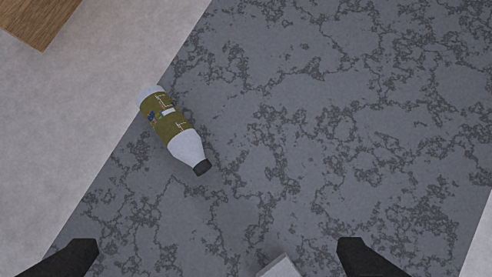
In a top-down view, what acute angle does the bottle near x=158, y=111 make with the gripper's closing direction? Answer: 52°.
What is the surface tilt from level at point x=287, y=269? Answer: 0°.
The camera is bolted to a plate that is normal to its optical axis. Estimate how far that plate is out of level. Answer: 13°.
